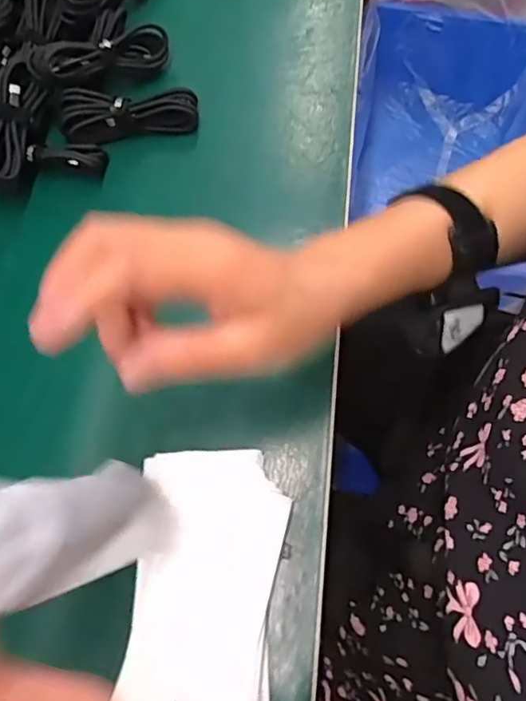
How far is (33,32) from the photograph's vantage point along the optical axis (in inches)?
18.07

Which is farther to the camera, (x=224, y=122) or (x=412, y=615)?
(x=224, y=122)

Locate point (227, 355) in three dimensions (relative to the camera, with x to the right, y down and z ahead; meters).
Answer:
(-0.016, 0.002, 0.248)

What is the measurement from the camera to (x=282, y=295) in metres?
0.252

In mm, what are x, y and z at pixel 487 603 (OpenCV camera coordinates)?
(93, 104, 238)

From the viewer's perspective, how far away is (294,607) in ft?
1.165

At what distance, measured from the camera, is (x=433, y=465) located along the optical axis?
1.301 ft

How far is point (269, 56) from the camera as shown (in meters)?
0.495

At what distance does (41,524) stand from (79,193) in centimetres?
31.2

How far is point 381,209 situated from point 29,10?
939mm

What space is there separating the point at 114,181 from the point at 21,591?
0.334 meters

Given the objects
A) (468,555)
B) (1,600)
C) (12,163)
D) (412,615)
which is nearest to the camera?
(1,600)

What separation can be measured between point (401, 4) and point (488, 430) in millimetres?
1161

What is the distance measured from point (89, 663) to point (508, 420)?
228 mm

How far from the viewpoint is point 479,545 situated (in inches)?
9.89

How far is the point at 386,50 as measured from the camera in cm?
123.3

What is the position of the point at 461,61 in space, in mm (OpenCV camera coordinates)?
(446, -650, 1212)

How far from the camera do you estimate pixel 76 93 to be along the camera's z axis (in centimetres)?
43.7

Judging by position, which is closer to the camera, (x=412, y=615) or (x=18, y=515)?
(x=18, y=515)

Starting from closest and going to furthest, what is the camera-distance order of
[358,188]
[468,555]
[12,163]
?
1. [468,555]
2. [12,163]
3. [358,188]

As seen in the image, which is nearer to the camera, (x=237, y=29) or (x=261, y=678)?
(x=261, y=678)

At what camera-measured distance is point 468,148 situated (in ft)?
4.307

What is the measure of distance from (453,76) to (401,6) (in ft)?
0.685
